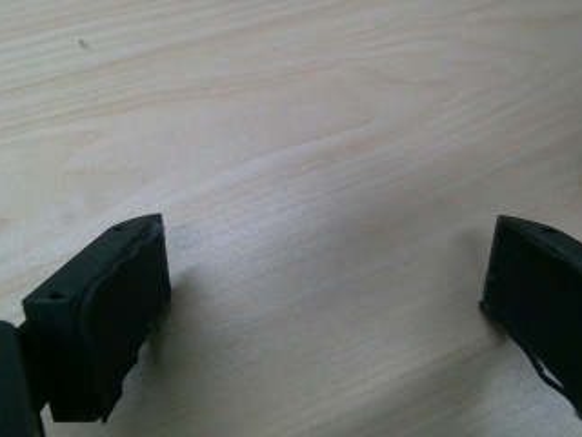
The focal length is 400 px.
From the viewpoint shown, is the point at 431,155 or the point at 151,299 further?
the point at 431,155

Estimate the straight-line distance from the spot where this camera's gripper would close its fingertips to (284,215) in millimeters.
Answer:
15

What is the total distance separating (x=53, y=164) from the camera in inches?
4.86

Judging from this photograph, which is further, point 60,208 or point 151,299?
point 60,208

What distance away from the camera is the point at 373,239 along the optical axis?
11.1cm

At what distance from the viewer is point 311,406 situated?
0.301 feet

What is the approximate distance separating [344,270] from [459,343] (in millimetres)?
34

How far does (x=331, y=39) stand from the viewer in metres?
0.148

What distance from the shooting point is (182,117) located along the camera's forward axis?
0.132 m

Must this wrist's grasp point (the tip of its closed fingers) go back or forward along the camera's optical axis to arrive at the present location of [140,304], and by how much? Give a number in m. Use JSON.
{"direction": "back", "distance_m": 0.033}

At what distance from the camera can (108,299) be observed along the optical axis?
0.225ft

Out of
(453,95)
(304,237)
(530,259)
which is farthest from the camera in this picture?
(453,95)

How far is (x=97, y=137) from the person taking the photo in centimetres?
12.8

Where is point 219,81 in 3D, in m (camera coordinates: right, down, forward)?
(-0.025, -0.048, 0.139)

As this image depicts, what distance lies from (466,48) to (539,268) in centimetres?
10.3

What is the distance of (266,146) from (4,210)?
80 millimetres

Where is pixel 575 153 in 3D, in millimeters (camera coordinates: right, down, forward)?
(90, -20, 123)

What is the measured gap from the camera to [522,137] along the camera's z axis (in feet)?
0.414

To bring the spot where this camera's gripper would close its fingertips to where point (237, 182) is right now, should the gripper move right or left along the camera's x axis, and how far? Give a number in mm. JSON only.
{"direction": "left", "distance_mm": 27}

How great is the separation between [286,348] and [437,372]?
1.46 inches

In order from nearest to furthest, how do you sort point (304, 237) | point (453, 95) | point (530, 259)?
point (530, 259) → point (304, 237) → point (453, 95)

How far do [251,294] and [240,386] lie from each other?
2.3 centimetres

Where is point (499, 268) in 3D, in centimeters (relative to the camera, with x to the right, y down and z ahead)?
(4.5, 1.1, 8.5)

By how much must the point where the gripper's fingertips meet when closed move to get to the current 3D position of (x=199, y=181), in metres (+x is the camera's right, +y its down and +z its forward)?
(-0.039, -0.019, 0.007)

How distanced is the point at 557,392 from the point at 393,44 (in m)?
0.122

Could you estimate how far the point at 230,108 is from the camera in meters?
0.133

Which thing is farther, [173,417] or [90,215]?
[90,215]
